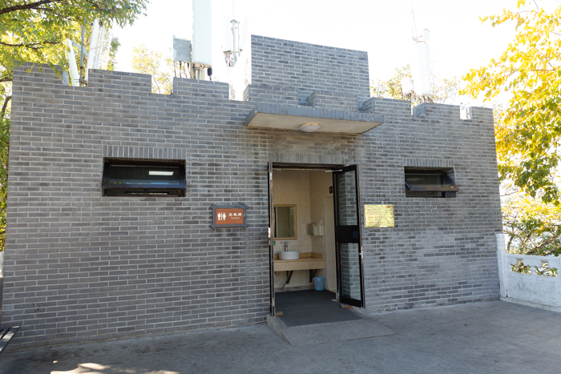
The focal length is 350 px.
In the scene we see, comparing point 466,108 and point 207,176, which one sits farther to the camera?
point 466,108

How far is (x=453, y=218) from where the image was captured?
22.6 feet

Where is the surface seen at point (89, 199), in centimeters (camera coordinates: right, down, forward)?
(-268, 17, 492)

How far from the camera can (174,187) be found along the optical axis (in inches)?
205

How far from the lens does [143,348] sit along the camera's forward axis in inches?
176

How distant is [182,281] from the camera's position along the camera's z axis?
516 cm

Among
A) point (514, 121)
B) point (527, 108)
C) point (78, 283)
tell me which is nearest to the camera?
point (78, 283)

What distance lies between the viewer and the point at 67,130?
16.2ft

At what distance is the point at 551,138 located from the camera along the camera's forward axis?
7.19 m

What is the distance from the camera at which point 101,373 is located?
147 inches

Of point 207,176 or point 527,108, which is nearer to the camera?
point 207,176

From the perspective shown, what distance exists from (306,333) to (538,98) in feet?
19.9

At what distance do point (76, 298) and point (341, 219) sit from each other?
431cm

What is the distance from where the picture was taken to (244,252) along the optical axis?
549 centimetres

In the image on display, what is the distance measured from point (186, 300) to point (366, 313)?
9.87 feet

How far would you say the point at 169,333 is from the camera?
505 cm

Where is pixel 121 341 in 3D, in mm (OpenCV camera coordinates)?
(-2160, 2100, 4766)

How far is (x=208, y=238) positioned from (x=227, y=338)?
145 cm

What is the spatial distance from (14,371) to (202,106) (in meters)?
4.06

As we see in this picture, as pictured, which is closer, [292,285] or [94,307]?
[94,307]

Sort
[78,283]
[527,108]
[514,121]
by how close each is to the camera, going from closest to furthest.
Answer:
[78,283] < [527,108] < [514,121]

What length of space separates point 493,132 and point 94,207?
7.72 meters

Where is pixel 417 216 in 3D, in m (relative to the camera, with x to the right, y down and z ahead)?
(2.59, 0.56, 6.61)
